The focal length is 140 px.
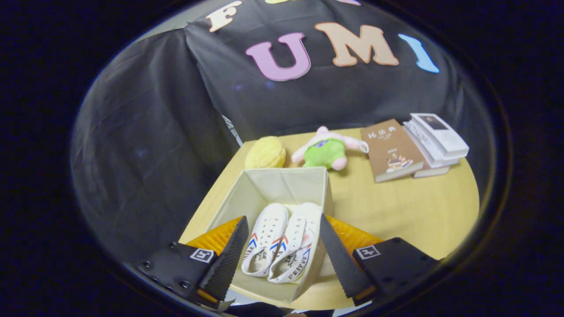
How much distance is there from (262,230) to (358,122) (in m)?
0.744

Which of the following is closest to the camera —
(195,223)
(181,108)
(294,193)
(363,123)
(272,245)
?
(272,245)

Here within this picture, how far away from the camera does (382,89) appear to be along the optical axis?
496mm

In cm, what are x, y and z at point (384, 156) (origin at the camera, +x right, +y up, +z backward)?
(30.6, 2.9, -37.1)

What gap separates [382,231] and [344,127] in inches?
25.46

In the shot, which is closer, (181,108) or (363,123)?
(181,108)

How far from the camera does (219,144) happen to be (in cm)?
77.1

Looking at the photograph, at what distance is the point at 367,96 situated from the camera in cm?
56.4

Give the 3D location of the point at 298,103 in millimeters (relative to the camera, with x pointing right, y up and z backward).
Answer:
(69, 364, -690)

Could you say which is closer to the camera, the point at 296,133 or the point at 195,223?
the point at 195,223

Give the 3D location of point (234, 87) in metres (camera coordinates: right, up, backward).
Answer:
(-0.281, 0.485, -0.655)

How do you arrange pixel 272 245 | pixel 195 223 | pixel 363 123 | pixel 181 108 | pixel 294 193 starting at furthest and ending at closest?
pixel 363 123 > pixel 181 108 > pixel 195 223 > pixel 294 193 > pixel 272 245

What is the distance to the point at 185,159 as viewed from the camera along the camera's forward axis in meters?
0.575

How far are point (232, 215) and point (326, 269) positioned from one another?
0.840 ft

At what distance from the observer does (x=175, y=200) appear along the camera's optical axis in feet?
1.650

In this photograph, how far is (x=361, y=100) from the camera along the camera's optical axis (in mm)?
592

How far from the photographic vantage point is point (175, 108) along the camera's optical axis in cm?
50.1

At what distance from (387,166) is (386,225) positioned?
18.8 centimetres

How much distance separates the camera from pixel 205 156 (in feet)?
2.236

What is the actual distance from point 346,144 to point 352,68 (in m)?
0.454

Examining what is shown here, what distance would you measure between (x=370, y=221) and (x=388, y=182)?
0.495 feet

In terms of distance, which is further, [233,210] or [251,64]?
[251,64]

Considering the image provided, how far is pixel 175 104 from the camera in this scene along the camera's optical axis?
1.625ft
